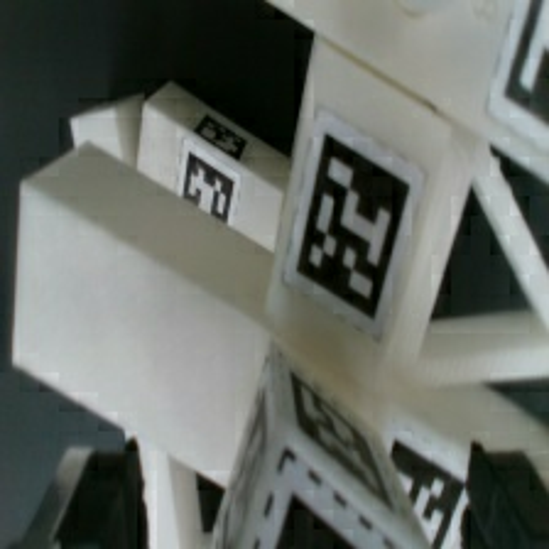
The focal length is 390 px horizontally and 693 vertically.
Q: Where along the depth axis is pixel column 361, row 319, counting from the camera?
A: 9.7 centimeters
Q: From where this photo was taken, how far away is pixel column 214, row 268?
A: 10.5 centimeters
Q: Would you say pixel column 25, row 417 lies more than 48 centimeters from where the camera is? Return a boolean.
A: false
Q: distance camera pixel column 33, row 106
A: 19.7 centimeters
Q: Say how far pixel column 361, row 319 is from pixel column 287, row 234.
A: 2.2 centimeters
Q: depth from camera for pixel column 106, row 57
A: 18.8 centimeters
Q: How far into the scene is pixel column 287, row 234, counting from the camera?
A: 9.3 centimeters
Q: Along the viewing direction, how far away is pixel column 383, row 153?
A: 8.7 centimeters
